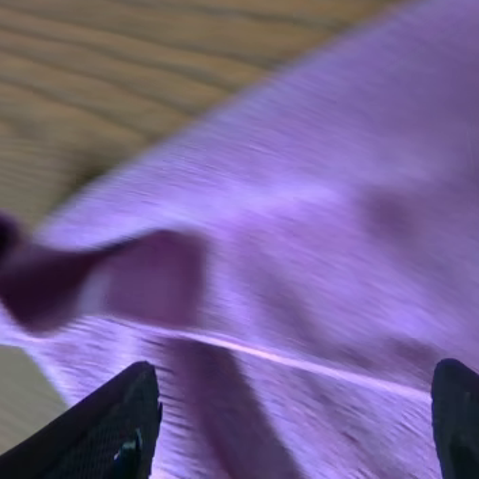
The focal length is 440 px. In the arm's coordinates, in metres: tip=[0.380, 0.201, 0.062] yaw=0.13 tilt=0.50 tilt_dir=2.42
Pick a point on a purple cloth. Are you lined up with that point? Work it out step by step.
Purple cloth: pixel (448, 198)
Where the gripper would land: (354, 317)
Error right in the picture ≈ 0.031 m
Error up in the picture ≈ 0.043 m
Picture right, in the arm's axes = (cos(yaw), sin(yaw)) = (cos(0.13), sin(0.13)) = (0.992, 0.130)
Picture up, in the arm's axes = (-sin(yaw), cos(yaw)) = (-0.130, 0.992)
Move = error right × picture right + error up × picture up = 0.031 × (0.992, 0.130) + 0.043 × (-0.130, 0.992) = (0.025, 0.047) m
Goal = tip + move = (0.380, 0.201) + (0.025, 0.047) = (0.405, 0.248) m
Distance to move = √(0.025² + 0.047²) = 0.053 m
Lined up (within 0.02 m)? 0.053 ≥ 0.02, so no
